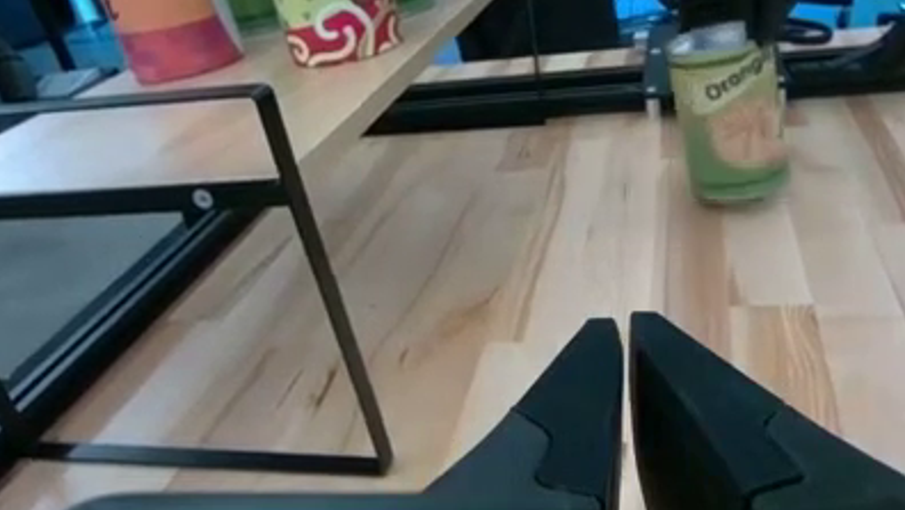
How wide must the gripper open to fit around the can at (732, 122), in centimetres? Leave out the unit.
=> 6.8
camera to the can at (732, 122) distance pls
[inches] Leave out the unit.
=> 18.4
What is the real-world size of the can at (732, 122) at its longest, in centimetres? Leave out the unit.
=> 11.8
